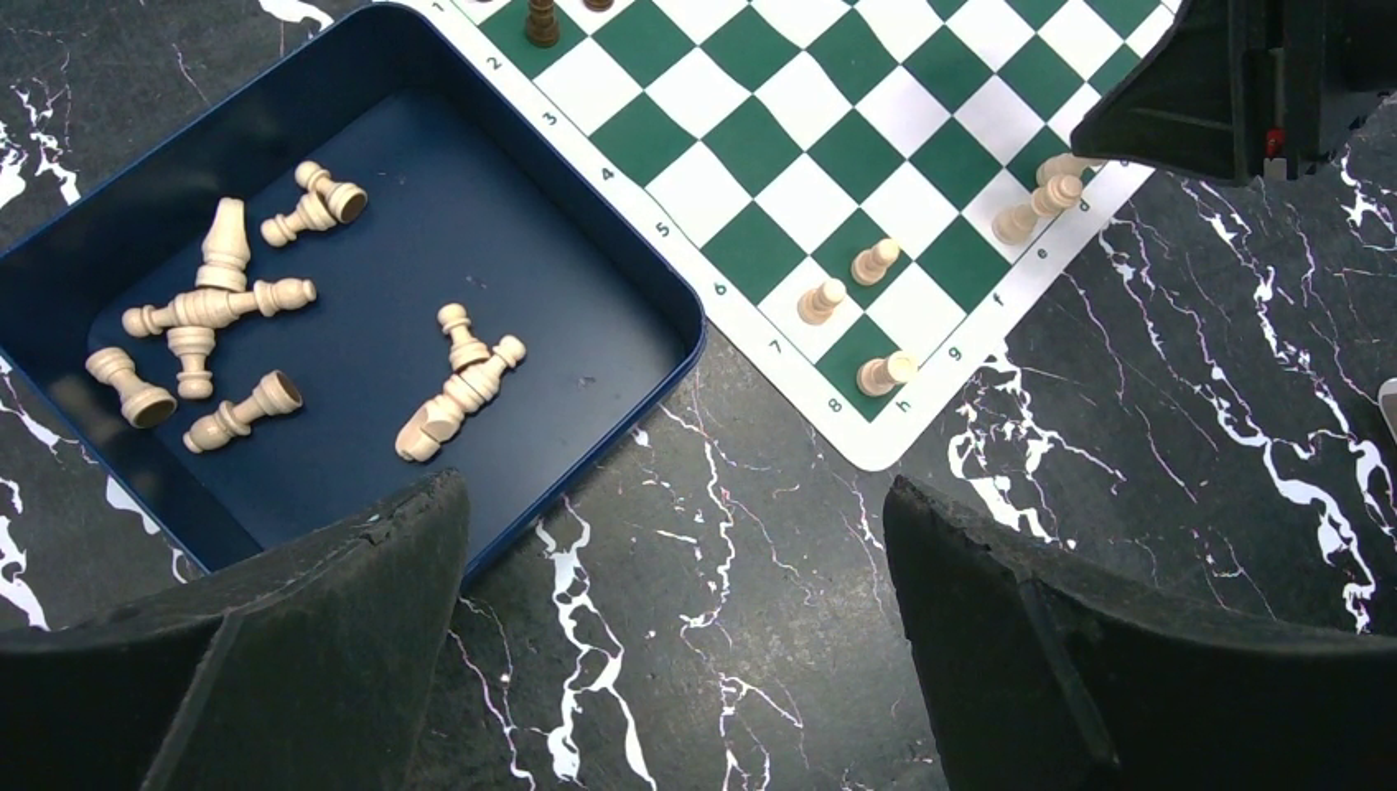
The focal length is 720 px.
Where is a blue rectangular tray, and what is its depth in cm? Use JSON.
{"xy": [486, 231], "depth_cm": 31.1}
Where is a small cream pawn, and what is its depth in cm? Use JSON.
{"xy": [147, 402], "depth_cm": 26.5}
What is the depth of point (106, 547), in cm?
27.1
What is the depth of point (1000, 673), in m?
0.094
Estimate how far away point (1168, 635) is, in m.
0.065
